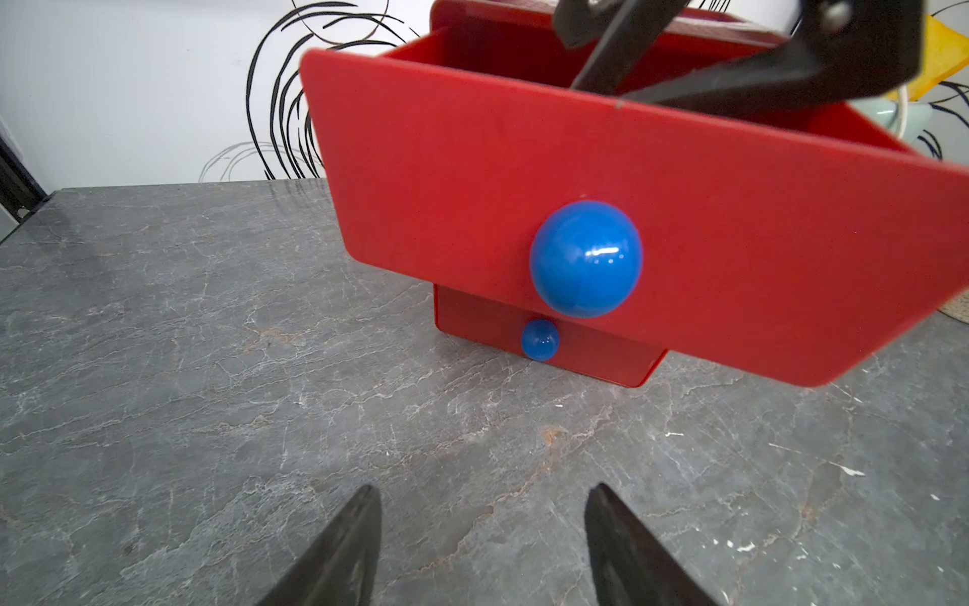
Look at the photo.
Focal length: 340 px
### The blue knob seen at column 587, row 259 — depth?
Around 8.7 cm.

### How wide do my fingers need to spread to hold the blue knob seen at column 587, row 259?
Close to 3.0 cm.

